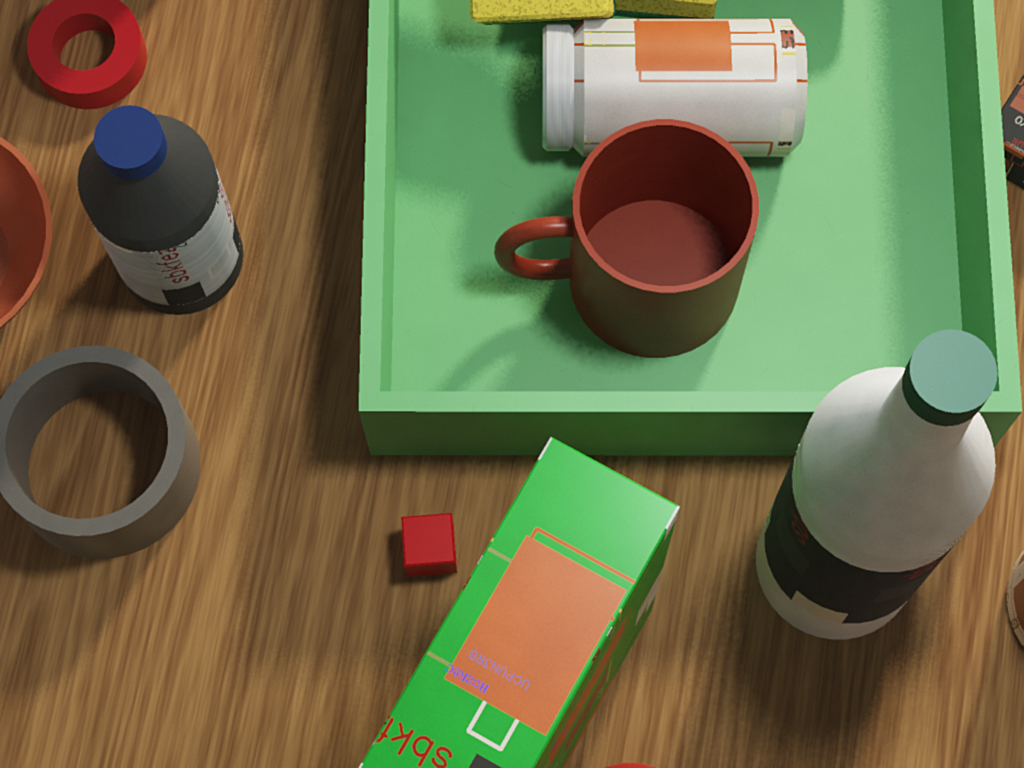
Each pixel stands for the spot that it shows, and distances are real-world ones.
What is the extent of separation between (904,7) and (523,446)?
31.0 cm

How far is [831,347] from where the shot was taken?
105.0 cm

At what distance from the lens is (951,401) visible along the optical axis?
730 millimetres

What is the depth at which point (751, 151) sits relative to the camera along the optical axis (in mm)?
1046

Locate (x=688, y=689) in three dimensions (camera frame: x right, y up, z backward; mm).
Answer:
(83, -144, -1003)

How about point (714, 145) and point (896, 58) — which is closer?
point (714, 145)

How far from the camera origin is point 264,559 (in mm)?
1024

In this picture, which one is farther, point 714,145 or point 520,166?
point 520,166

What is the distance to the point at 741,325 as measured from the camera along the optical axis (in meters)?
1.053

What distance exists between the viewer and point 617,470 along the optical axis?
40.76 inches

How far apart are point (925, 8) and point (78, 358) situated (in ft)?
1.532

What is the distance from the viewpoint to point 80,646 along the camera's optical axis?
1.012 metres

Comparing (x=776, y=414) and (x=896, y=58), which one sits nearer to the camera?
(x=776, y=414)

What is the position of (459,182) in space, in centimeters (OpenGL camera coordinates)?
(-2.7, 10.2, -107.7)

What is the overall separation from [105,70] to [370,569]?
28.9 cm

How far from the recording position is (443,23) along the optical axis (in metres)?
1.104

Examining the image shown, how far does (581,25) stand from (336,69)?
13.9cm
